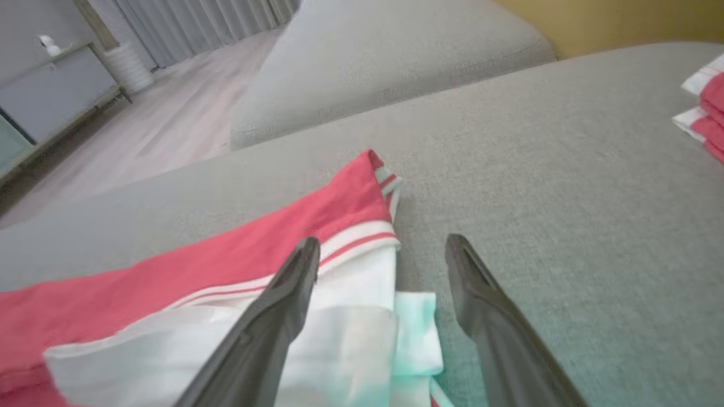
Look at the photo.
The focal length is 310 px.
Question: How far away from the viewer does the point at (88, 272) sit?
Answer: 9.7 inches

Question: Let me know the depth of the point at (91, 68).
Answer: 91.0 inches

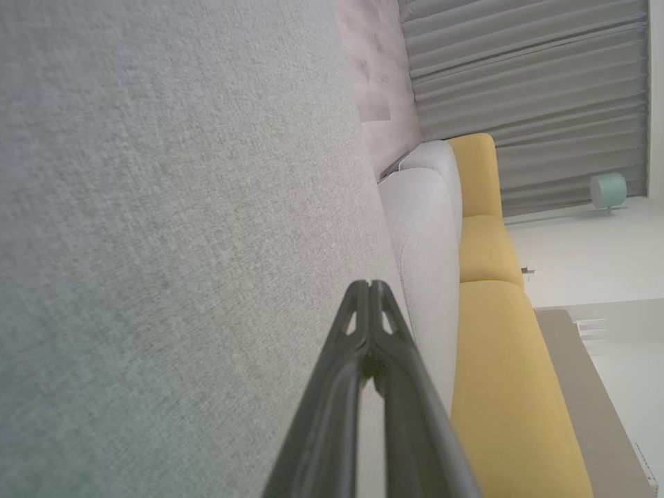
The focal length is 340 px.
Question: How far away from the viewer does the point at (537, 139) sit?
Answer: 122.6 inches

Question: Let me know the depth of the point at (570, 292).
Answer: 72.4 inches

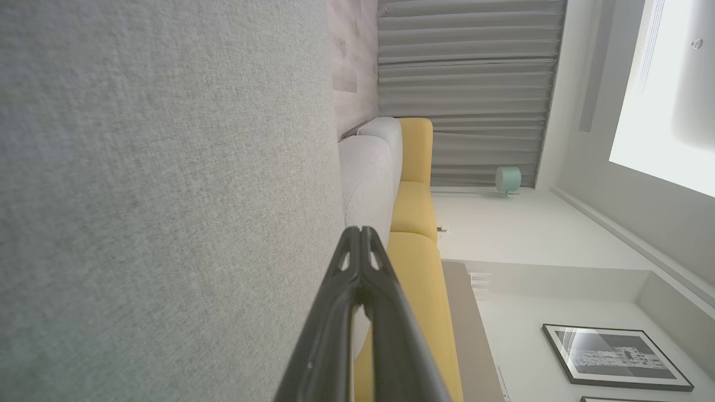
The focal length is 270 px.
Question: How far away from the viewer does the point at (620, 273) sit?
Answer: 71.9 inches

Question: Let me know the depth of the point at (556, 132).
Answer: 123.3 inches

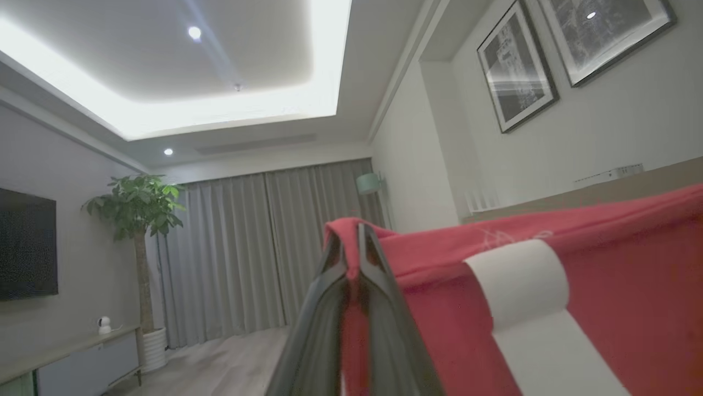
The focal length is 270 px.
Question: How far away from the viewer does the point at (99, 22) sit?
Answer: 65.3 inches

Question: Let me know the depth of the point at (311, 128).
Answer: 127.9 inches

